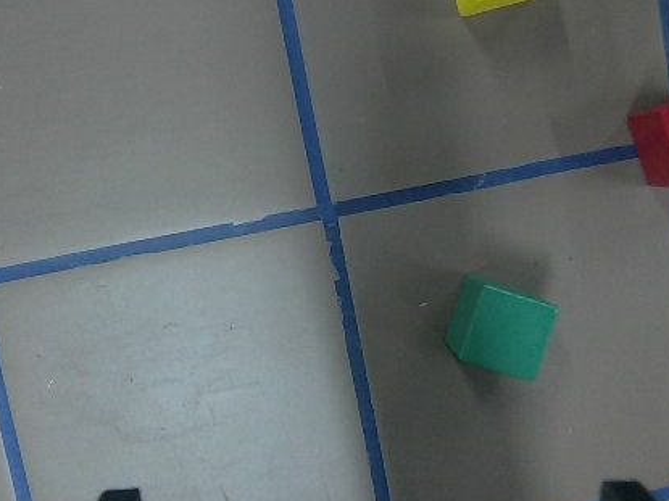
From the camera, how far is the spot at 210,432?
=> About 51 cm from the camera.
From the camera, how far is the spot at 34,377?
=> About 50 cm from the camera.
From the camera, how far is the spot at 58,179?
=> About 48 cm from the camera.
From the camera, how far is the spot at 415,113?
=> About 49 cm from the camera.
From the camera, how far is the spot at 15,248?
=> About 49 cm from the camera.
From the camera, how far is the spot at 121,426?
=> About 50 cm from the camera.
